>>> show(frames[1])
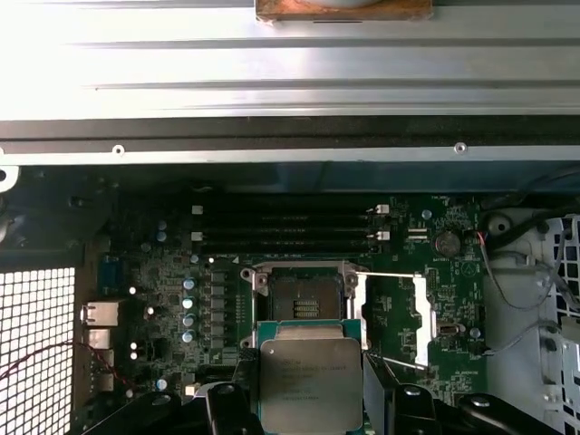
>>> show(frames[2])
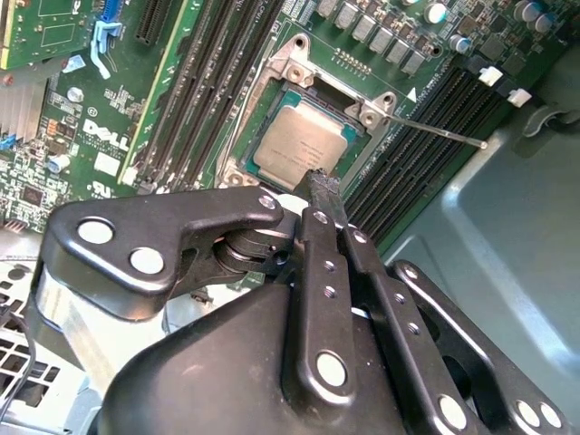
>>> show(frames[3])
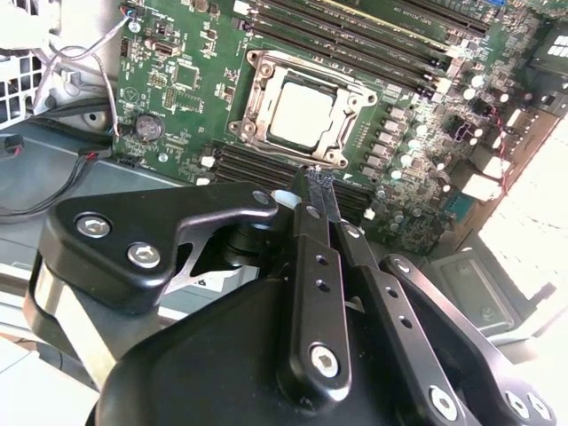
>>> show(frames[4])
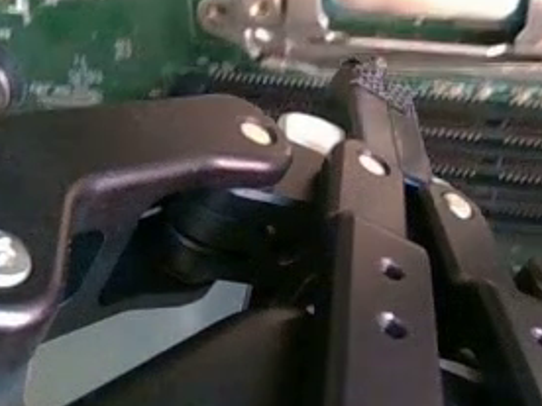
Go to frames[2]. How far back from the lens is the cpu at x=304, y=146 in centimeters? Close to 19.9 cm.
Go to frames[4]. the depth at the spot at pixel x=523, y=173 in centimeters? Estimated at 17.8 cm.
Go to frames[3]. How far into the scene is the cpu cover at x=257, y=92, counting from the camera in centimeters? Around 26.3 cm.
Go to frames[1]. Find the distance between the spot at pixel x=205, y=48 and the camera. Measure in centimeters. About 31.6 cm from the camera.
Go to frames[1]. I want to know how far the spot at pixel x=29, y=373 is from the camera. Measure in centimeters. Somewhere near 20.8 cm.
